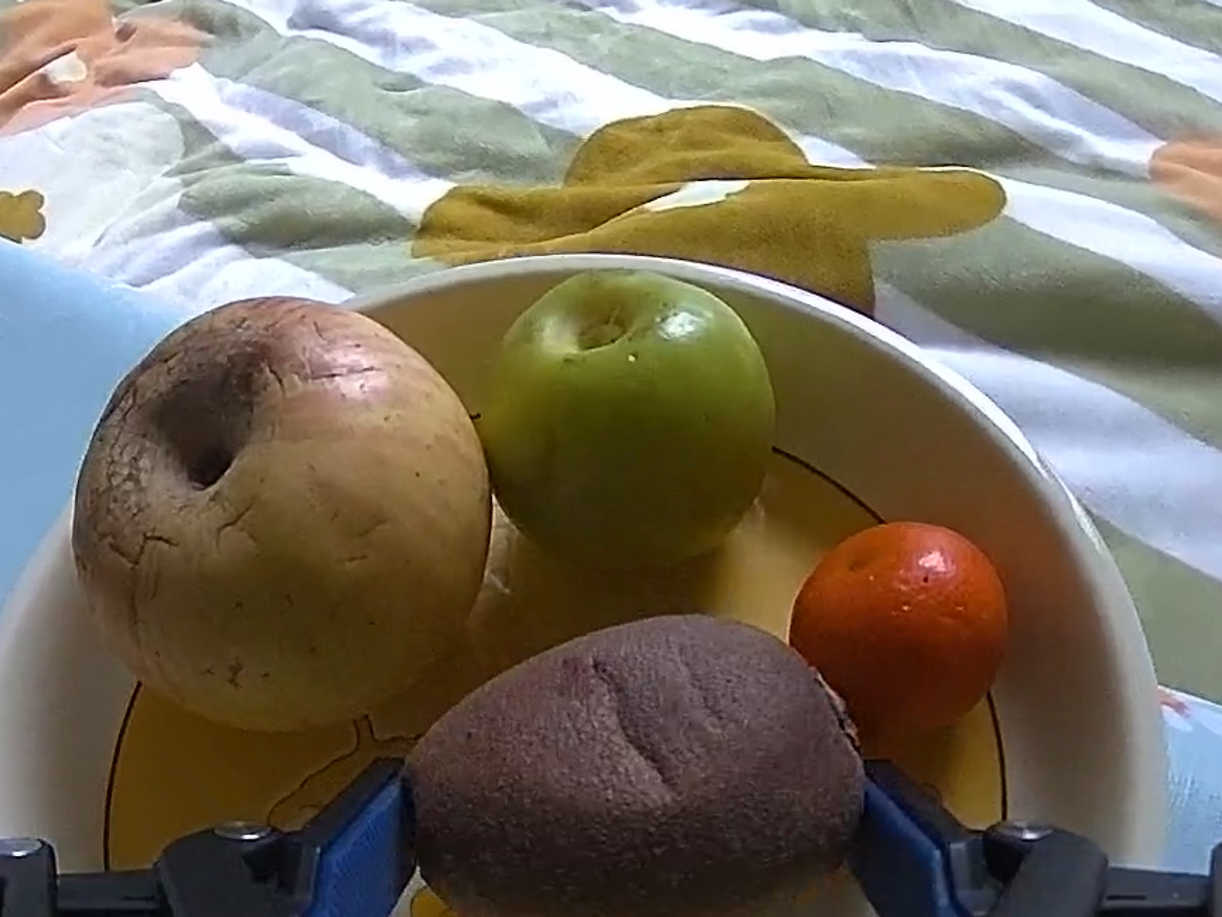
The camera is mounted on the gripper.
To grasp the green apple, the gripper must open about 4.9 centimeters.
